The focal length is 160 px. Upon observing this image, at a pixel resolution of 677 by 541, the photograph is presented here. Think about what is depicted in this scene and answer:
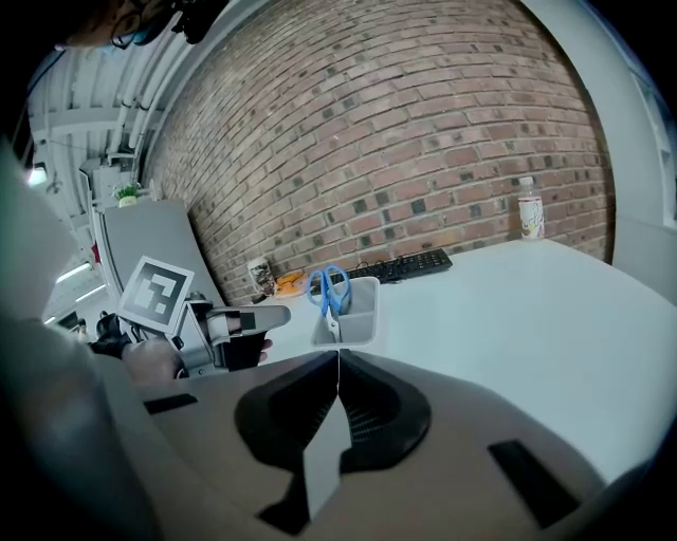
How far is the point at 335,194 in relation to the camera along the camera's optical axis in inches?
20.04

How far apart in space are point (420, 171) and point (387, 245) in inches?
10.01

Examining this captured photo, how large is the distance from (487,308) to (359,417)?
25.8 centimetres

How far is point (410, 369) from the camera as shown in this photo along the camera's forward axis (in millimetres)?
77

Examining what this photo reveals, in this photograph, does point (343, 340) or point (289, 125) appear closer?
point (343, 340)

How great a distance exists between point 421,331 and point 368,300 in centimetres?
9.8

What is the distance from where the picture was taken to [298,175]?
20.53 inches

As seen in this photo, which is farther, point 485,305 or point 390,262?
point 390,262

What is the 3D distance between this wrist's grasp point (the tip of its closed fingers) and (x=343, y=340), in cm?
13.5

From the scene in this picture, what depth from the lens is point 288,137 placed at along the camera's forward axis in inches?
18.72

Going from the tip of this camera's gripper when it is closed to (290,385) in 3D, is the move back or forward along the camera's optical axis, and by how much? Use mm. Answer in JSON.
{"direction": "back", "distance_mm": 46}

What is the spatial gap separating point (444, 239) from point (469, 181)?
7.74 inches

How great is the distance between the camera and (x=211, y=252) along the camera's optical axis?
84.9 cm

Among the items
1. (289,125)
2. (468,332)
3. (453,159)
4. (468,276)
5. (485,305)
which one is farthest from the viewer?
(289,125)

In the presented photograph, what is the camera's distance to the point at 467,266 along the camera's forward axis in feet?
1.104

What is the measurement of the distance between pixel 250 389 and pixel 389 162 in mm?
563

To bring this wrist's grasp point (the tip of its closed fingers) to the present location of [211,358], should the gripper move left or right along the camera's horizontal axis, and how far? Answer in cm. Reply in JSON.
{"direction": "left", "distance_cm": 11.2}

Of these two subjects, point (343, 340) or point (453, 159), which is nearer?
point (343, 340)

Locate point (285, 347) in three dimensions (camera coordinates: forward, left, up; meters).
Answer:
(0.310, 0.115, -0.160)

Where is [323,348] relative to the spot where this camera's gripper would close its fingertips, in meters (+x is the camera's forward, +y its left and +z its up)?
(0.076, 0.013, -0.040)

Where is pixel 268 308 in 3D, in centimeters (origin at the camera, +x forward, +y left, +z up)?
(18.4, 8.7, -4.5)

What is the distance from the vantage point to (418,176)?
410mm

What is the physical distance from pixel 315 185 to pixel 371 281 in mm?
434

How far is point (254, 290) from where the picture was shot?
2.684ft

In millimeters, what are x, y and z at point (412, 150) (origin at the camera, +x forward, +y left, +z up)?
(386, -216, 361)

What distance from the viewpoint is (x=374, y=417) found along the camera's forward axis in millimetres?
63

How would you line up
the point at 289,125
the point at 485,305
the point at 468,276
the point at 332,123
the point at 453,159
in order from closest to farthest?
the point at 485,305 < the point at 468,276 < the point at 453,159 < the point at 332,123 < the point at 289,125
